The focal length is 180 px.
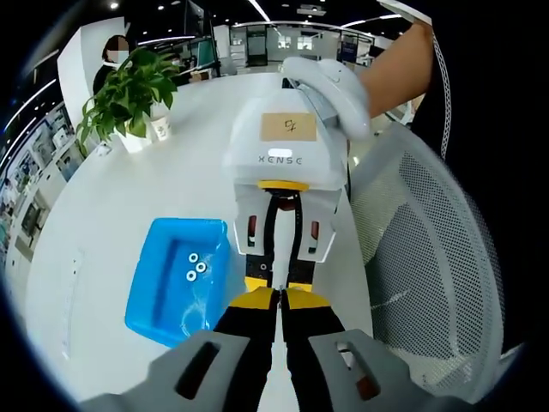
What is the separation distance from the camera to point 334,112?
0.081 m

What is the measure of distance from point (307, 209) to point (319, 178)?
0.061 metres

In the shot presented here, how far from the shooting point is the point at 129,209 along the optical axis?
0.305 meters

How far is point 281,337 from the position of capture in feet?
0.584

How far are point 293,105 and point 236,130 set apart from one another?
3.1cm

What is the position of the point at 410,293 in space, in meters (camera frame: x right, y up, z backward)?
(0.180, -0.116, -0.177)

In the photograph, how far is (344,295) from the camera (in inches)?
8.29

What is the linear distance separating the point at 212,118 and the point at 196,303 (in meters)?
0.592

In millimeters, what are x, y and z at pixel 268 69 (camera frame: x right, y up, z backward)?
(-248, 3705, -3862)

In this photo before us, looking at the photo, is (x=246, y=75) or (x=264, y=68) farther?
(x=264, y=68)

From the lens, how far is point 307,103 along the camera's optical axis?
0.258ft

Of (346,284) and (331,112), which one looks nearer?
(331,112)

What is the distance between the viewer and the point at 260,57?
414.7 cm

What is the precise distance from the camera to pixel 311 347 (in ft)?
0.161

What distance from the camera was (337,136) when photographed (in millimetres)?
94

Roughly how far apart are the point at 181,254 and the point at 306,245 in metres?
0.204

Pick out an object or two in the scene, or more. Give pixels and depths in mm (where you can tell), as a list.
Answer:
- white mesh chair (430, 283)
- container (167, 283): 212 mm

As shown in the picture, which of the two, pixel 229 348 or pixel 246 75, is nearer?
pixel 229 348
